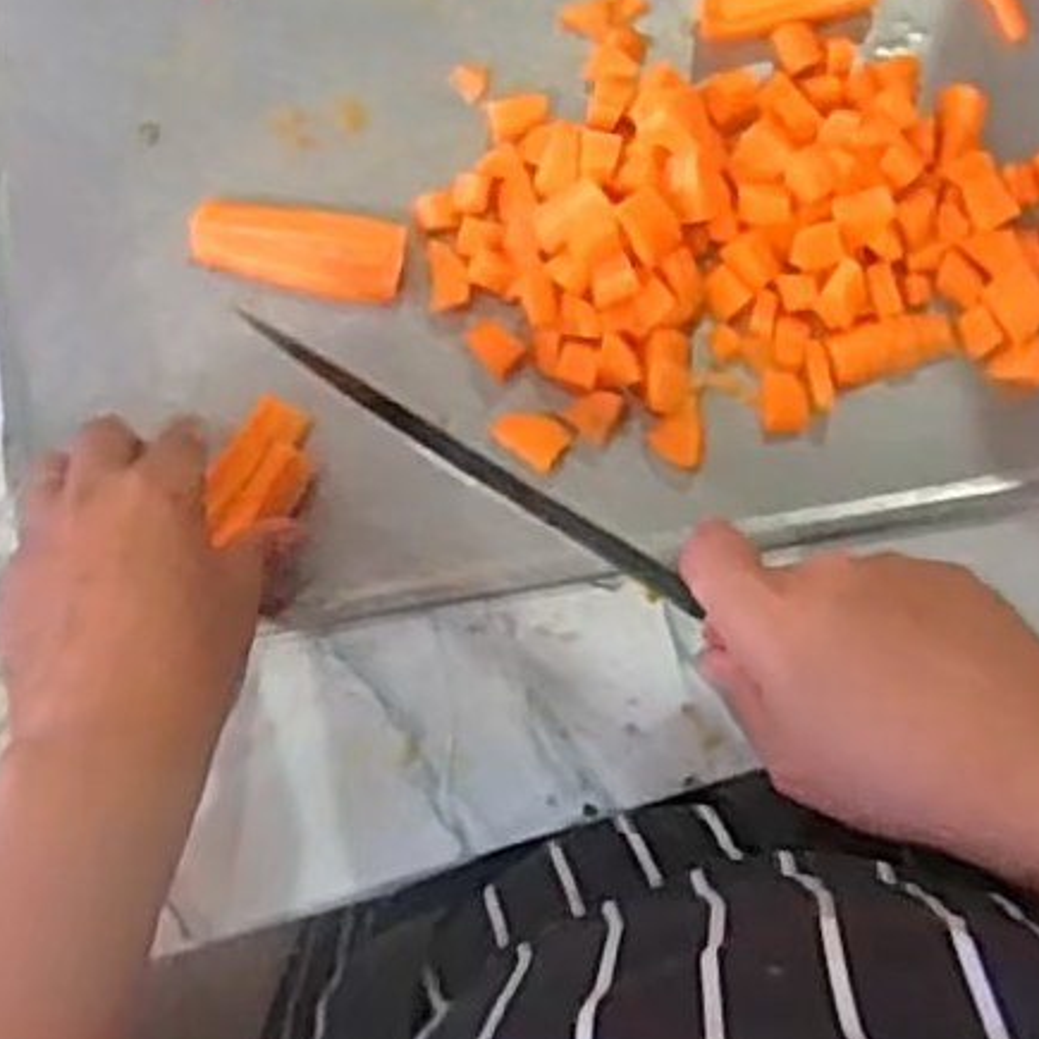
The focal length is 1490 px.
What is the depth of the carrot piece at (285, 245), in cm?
55.3
